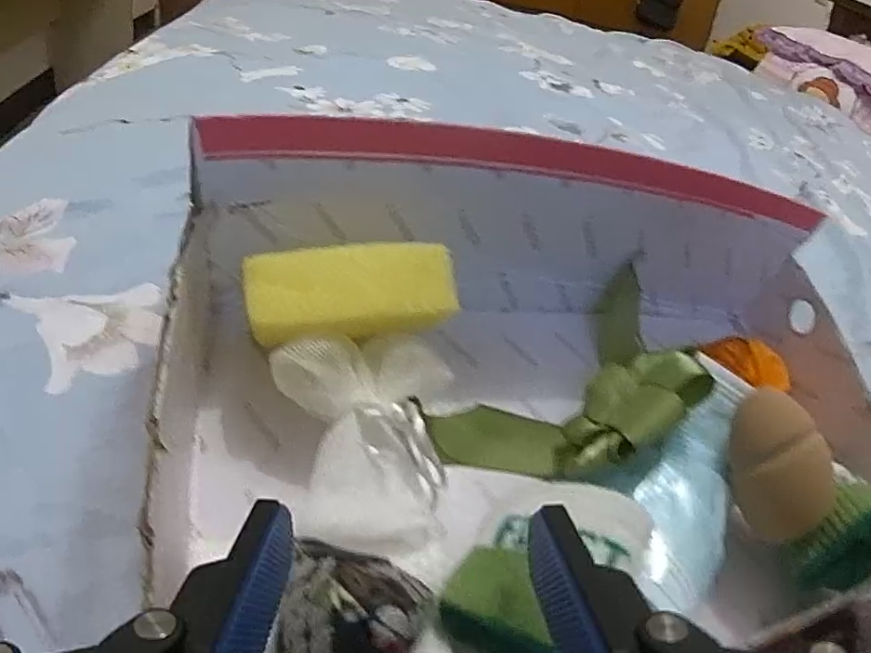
If the tan soft toy were slid straight up to the top edge of the photo, would it still be in the right half? -> yes
Suppose the yellow sponge got nudged directly toward the tan soft toy. Would it move to the left or right in the image? -> right
